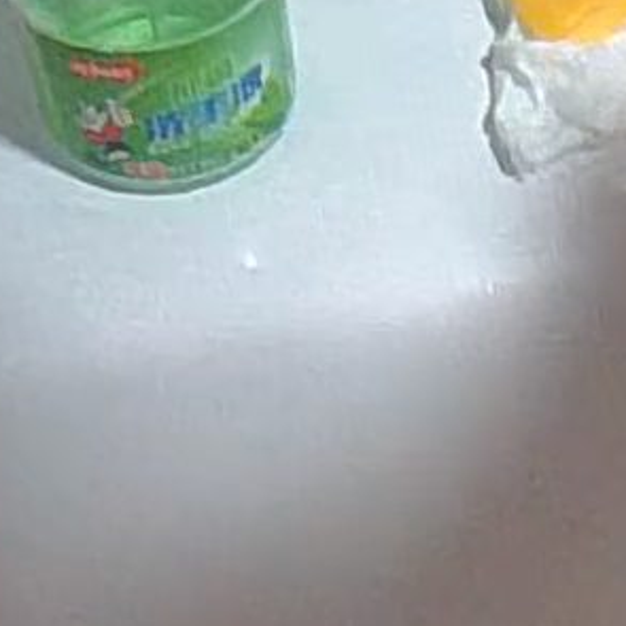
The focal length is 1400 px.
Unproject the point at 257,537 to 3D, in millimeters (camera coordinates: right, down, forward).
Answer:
(-18, 75, 473)

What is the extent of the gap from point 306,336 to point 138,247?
62 millimetres

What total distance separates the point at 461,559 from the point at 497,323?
0.08 metres

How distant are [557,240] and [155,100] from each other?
137 mm

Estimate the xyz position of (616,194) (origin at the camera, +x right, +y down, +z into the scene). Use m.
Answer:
(0.099, -0.039, 0.451)

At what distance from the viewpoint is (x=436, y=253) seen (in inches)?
17.97

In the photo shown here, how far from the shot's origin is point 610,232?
454 millimetres

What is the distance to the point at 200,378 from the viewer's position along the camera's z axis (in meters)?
0.46

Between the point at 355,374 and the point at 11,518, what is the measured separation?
4.68 inches

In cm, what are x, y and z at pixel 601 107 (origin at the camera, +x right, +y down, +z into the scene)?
(9.6, -6.8, 45.7)

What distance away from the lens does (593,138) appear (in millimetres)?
449

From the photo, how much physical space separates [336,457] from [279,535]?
0.107 feet

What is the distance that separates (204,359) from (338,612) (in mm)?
96

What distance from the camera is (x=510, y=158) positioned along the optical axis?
458 mm

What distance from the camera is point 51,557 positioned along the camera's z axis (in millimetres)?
463

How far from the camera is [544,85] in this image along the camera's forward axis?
46.8 cm

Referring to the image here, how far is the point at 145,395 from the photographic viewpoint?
463mm

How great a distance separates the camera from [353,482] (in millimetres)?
471
